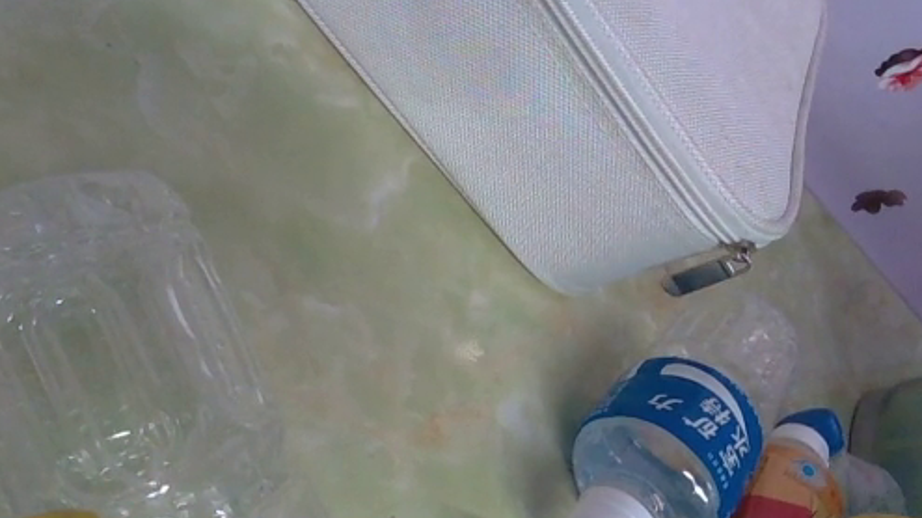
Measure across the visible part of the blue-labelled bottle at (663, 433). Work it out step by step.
Real size: about 5.9 cm
Opposite edges: (613, 390), (741, 499)
Size in pixels = sqrt((741 - 613)^2 + (499 - 390)^2) = 168 px
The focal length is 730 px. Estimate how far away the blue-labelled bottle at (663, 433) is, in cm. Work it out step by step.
Depth = focal length * real size / size in pixels = 730 * 5.9 / 168 = 25.6 cm
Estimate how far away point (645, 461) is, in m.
0.26
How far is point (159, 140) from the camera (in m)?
0.21
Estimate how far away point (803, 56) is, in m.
0.36
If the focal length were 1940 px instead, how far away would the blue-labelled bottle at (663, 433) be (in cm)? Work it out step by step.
Depth = focal length * real size / size in pixels = 1940 * 5.9 / 168 = 68.1 cm
